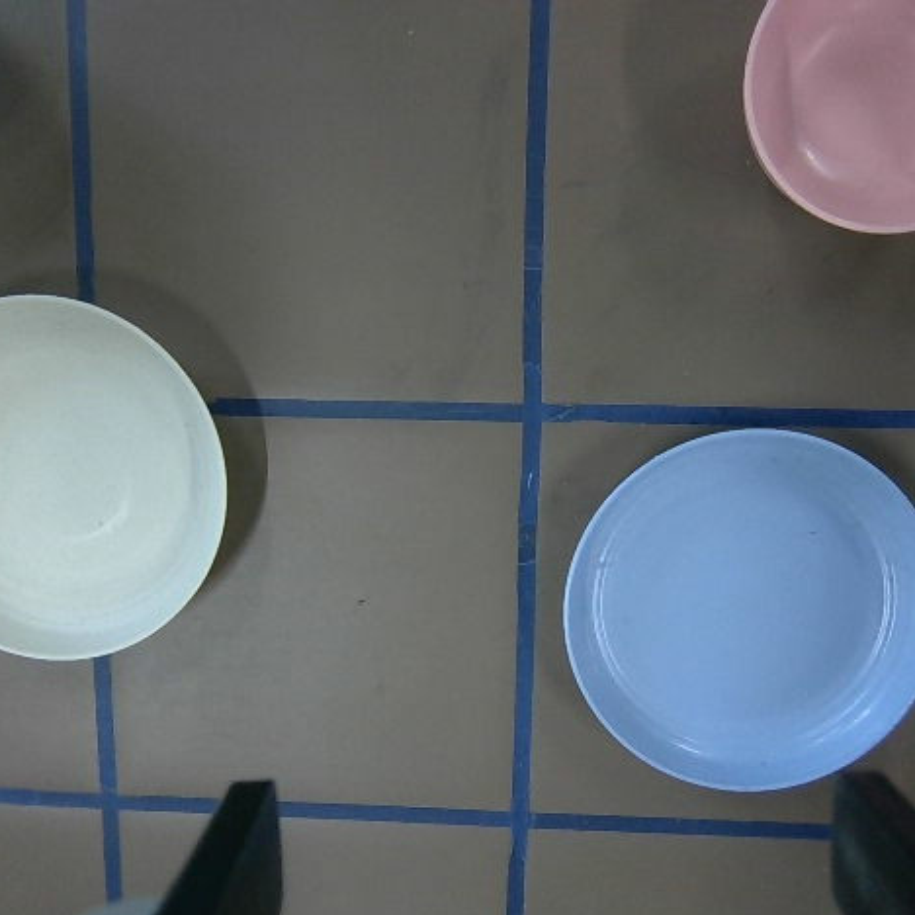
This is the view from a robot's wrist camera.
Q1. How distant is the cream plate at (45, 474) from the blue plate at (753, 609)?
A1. 40.1 centimetres

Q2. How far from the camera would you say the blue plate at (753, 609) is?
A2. 50.5 centimetres

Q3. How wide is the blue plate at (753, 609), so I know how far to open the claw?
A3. 20.0 centimetres

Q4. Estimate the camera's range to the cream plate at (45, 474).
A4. 50.8 centimetres

